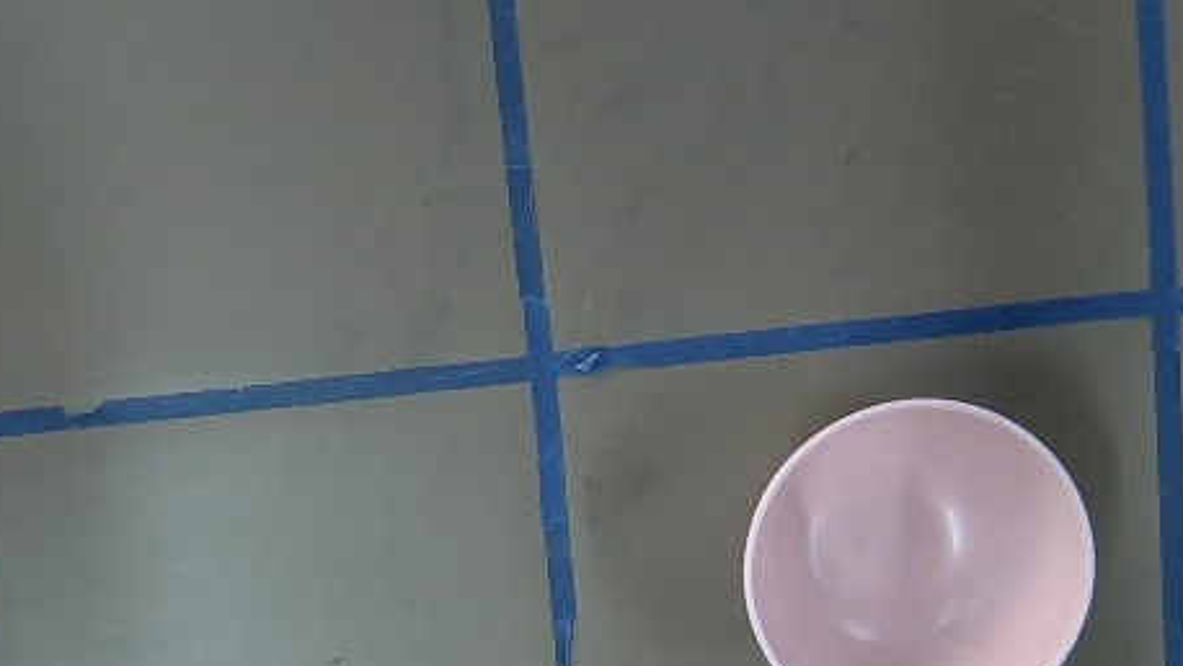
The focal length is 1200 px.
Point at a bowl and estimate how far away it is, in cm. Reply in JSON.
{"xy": [920, 551], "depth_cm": 46.2}
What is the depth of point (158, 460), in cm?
47.3
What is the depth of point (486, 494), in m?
0.471
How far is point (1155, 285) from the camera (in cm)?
45.2
